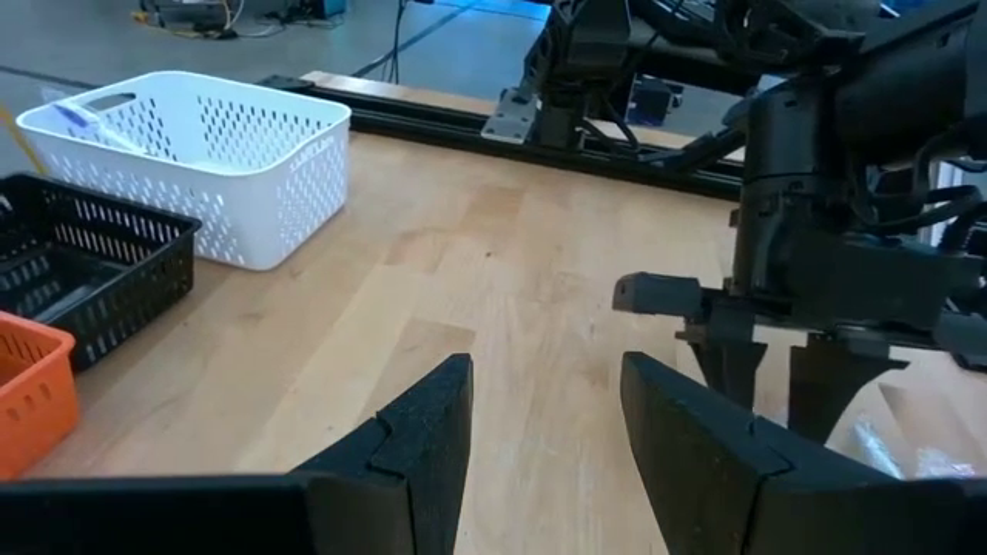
Left or right of the gripper: the orange bin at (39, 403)?
left

How far ahead, along the approach direction, is the orange bin from the gripper fingers? (in cm)
9.9

Based on the hand-eye camera, up or down to aim at the orange bin?
down

